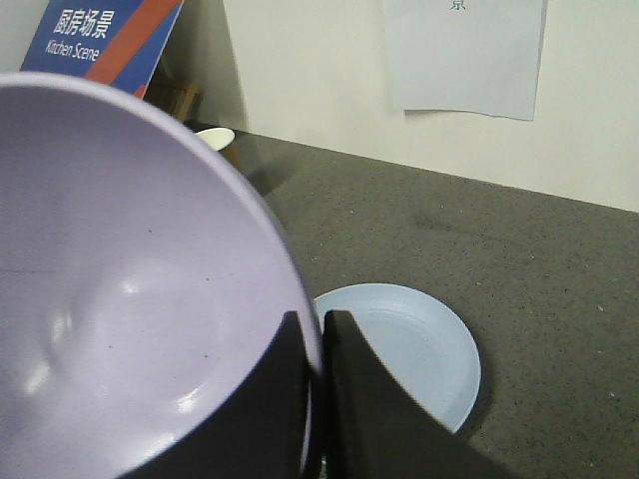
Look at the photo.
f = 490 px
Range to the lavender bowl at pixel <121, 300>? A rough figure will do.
~16 centimeters.

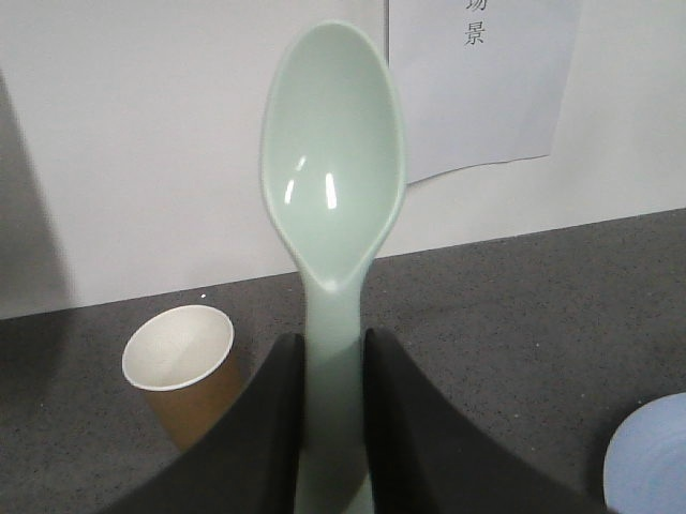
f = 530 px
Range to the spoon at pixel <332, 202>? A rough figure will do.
~13 centimeters.

